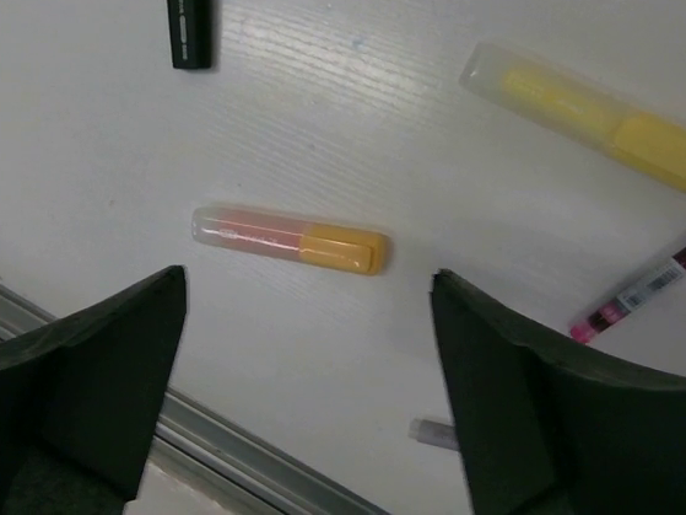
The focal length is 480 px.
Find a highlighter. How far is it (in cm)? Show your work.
Location: (643, 140)
Edges: (580, 142), (604, 91)
Apparent span = sqrt((604 - 580)**2 + (142 - 91)**2) = 56 px
True span ~ 2.5 cm
Distance = focal length * true span / apparent span = 480 * 2.5 / 56 = 21.4 cm
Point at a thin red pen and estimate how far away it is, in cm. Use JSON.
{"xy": [619, 311], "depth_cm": 22.7}
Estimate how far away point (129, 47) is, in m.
0.299
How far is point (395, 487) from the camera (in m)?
0.294
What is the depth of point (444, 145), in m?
0.247
